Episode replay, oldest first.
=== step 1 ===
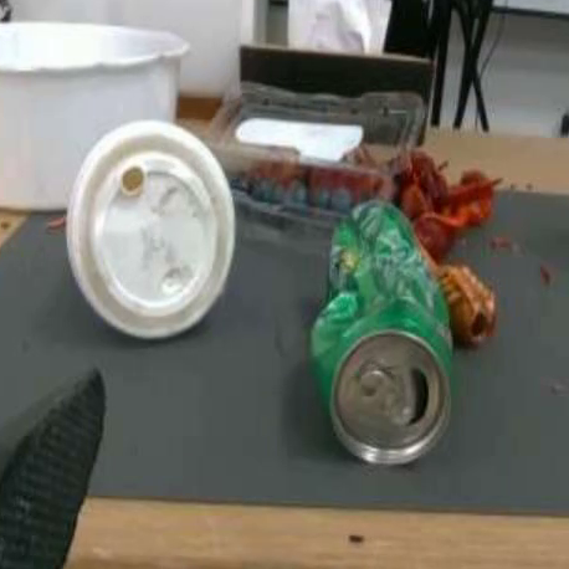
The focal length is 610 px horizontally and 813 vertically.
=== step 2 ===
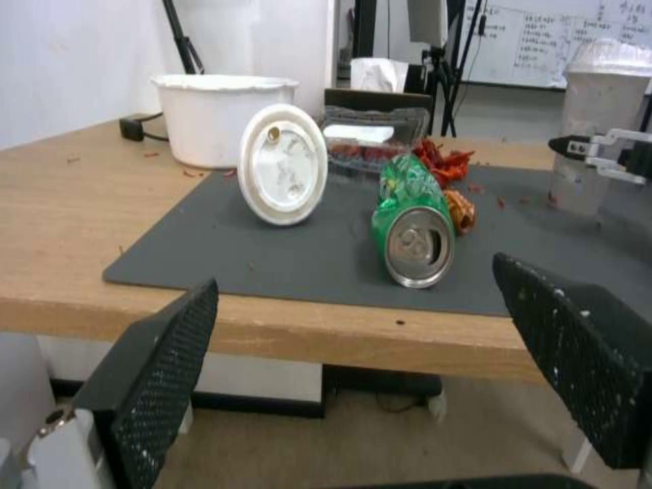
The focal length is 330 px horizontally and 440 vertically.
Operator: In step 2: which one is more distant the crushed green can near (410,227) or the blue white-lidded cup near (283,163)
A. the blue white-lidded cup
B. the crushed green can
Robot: A. the blue white-lidded cup
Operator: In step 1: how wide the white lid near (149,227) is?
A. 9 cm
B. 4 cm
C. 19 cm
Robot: A. 9 cm
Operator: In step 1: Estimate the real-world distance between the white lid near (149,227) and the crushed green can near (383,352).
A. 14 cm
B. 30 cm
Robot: A. 14 cm
